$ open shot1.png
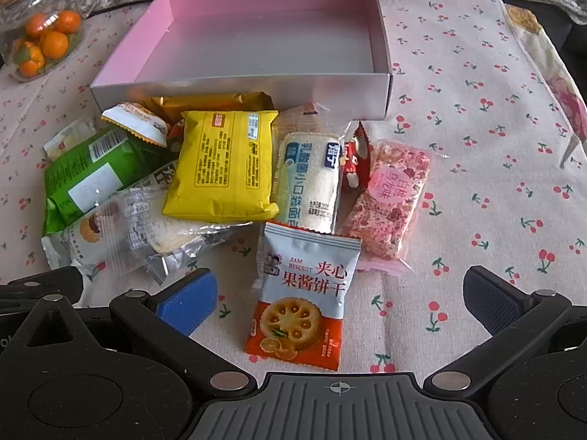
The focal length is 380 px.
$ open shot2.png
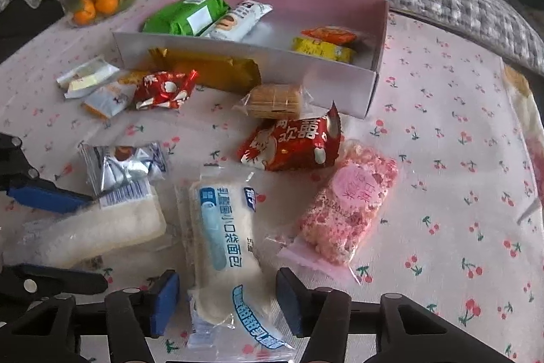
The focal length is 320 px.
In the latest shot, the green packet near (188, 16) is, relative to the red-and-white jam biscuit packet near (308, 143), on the left.
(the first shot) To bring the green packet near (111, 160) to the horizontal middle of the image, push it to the right.
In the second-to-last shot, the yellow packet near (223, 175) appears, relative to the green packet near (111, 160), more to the right.
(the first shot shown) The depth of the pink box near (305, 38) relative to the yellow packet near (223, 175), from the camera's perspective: farther.
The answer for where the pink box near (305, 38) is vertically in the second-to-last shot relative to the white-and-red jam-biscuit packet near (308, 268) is up.
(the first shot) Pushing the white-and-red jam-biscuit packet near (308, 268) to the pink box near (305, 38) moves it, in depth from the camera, farther
